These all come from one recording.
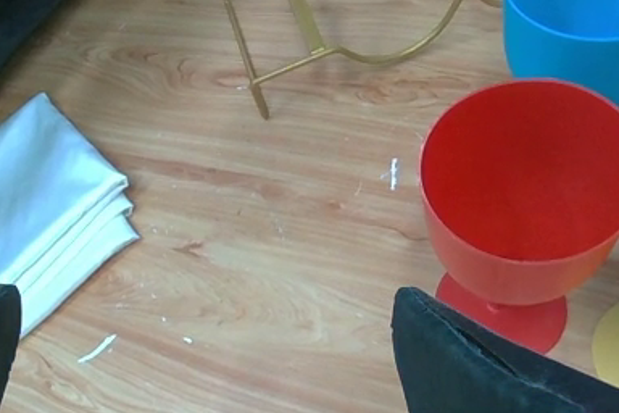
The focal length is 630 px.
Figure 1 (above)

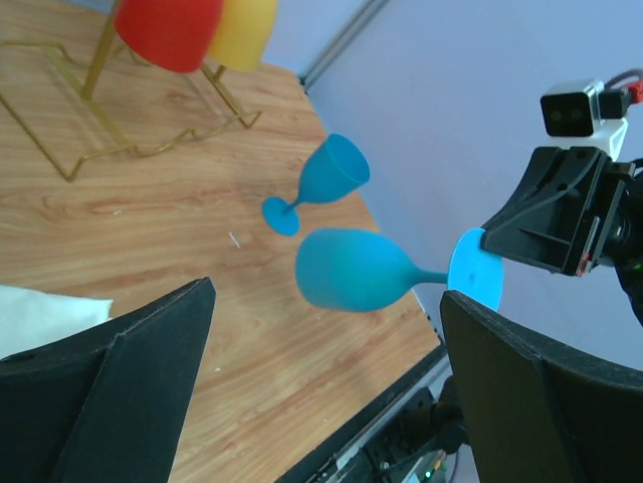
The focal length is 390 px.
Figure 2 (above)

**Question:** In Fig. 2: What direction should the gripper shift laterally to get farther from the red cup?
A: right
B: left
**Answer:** A

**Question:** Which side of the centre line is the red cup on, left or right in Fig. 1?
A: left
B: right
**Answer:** B

